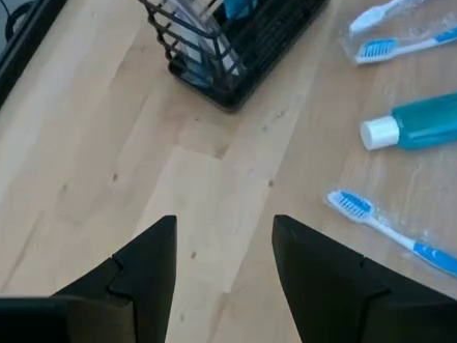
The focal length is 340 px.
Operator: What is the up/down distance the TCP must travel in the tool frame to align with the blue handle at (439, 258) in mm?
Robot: down by 79mm
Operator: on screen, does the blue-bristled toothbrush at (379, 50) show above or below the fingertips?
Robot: above
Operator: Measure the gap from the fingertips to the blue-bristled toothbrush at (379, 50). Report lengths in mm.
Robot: ~250mm
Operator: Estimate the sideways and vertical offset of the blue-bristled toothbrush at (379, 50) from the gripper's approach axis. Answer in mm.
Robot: right by 145mm, up by 53mm
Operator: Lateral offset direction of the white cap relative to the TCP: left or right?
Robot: right
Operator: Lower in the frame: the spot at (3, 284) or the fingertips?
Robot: the spot at (3, 284)
